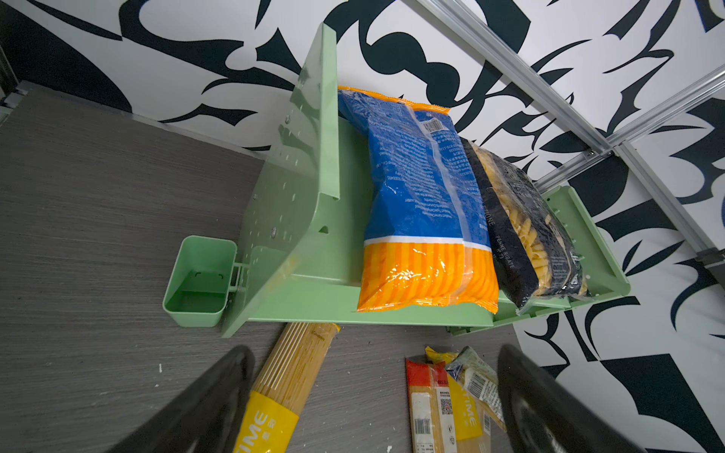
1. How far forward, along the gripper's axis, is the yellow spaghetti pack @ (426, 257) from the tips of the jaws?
Roughly 115 millimeters ahead of the tips.
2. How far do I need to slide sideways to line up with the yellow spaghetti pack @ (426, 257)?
49 millimeters to the right or so.
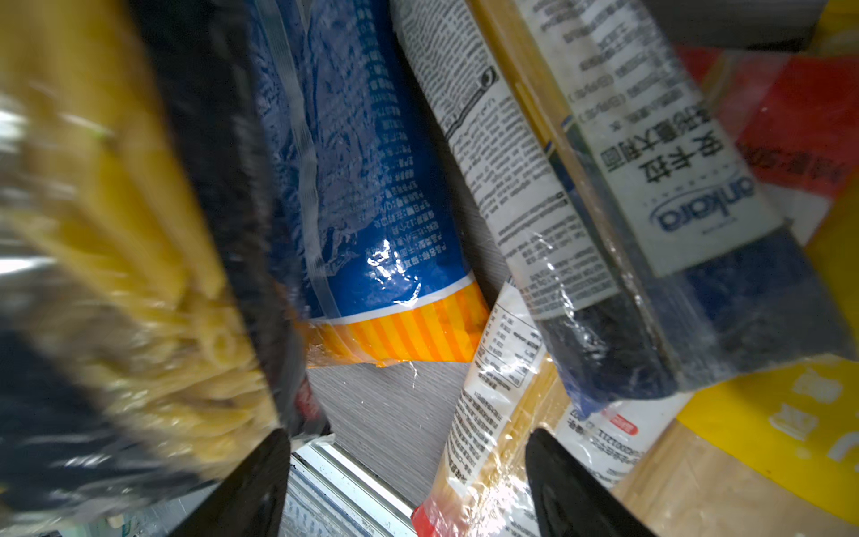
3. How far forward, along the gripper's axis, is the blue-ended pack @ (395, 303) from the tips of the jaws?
Roughly 76 millimeters ahead of the tips.
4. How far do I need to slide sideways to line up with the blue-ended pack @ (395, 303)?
7 millimeters to the left or so.
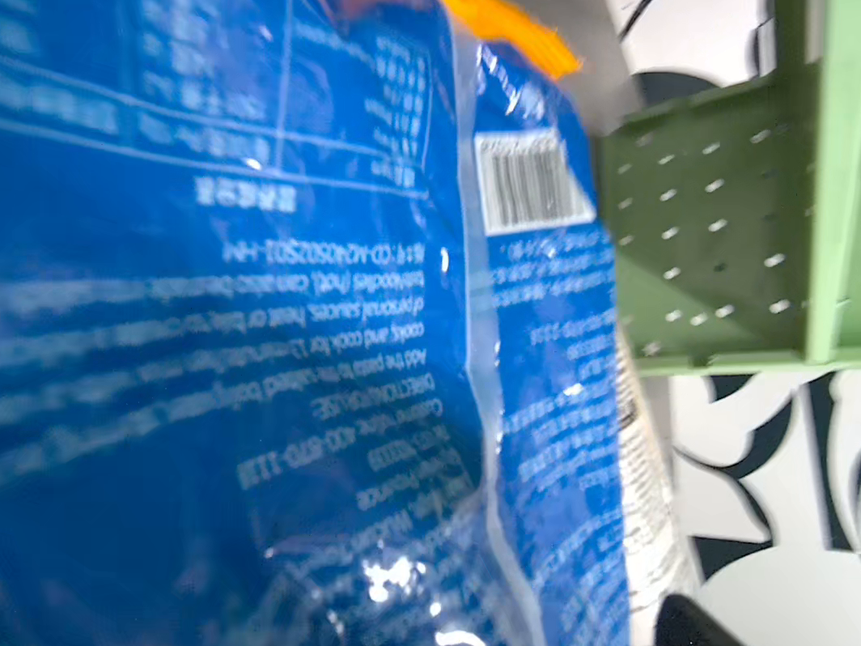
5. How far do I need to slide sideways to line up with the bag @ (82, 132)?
32 millimeters to the left or so.
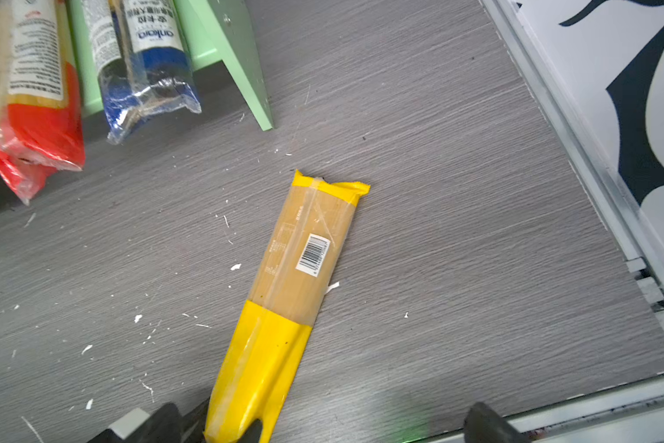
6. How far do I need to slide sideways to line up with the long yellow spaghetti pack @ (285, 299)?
39 millimeters to the left or so.
